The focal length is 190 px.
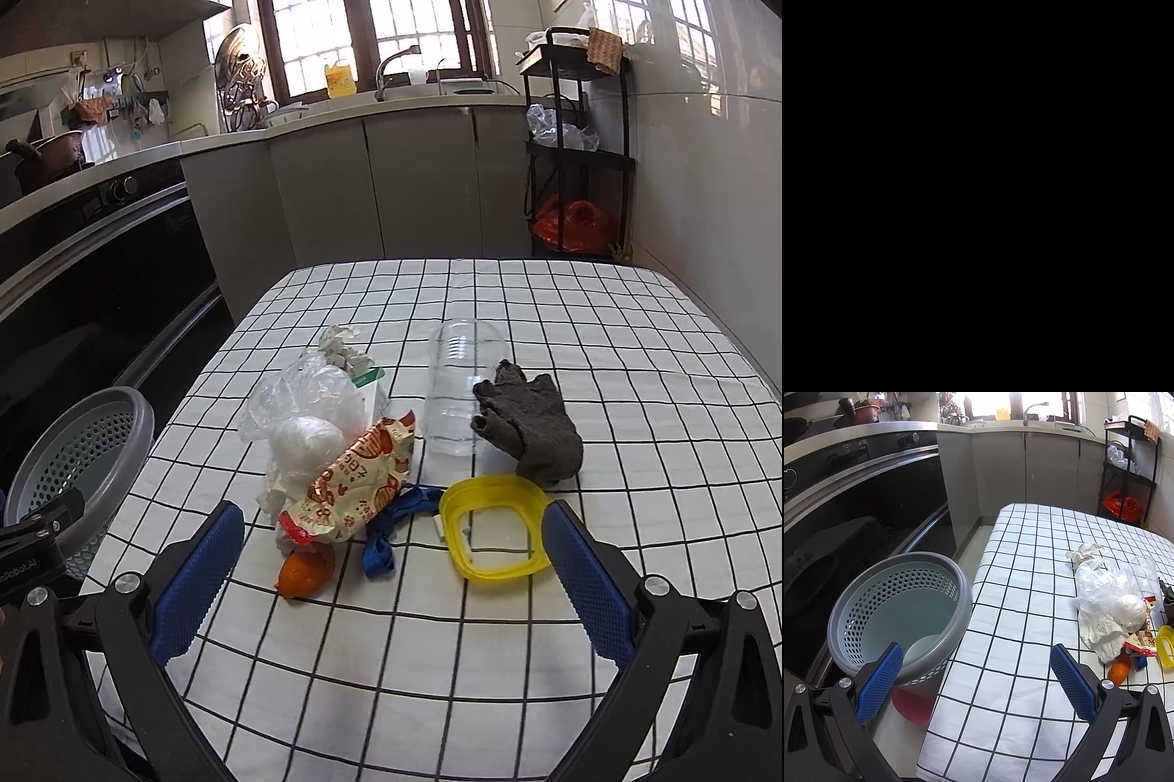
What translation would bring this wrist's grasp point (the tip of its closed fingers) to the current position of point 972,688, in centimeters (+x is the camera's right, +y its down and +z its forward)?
(-0.6, 7.5, 5.5)

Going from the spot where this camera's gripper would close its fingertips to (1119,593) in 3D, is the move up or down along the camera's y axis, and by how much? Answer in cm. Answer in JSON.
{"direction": "up", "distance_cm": 3.3}

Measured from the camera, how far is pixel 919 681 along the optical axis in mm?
208

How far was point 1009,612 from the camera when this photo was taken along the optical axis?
0.26 metres

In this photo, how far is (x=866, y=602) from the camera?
347 mm

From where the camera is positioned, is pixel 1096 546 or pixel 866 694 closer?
pixel 866 694

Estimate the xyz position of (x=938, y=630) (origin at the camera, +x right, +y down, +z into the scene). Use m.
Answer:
(-0.110, 0.117, 0.479)

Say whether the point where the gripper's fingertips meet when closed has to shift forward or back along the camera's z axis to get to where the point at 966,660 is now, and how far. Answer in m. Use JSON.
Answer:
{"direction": "forward", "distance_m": 0.081}

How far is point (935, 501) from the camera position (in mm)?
722

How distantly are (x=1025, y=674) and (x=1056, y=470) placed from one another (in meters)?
1.24

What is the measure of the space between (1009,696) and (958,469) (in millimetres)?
1043

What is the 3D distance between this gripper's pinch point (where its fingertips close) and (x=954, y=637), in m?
0.10

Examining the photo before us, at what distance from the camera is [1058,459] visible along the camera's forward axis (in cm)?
89.3

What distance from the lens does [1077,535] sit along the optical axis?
40.7cm

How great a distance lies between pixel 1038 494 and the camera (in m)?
1.11

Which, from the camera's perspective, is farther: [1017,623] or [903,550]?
[903,550]

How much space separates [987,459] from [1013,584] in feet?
3.71

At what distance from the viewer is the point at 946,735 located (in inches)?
5.69

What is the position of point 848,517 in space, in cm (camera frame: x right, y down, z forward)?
(-31.0, -16.9, 33.4)

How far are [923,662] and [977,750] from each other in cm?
11.6

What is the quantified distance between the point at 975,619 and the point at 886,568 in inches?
9.31

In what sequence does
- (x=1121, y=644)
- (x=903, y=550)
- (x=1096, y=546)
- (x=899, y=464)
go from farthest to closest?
(x=903, y=550) > (x=899, y=464) > (x=1096, y=546) > (x=1121, y=644)

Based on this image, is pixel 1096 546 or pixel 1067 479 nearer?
pixel 1096 546

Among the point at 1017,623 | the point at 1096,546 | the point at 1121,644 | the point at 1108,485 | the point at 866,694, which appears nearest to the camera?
the point at 866,694

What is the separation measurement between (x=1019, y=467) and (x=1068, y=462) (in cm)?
33.2

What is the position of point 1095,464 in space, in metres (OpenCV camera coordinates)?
(0.755, -0.800, 0.815)

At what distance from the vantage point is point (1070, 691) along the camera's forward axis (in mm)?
77
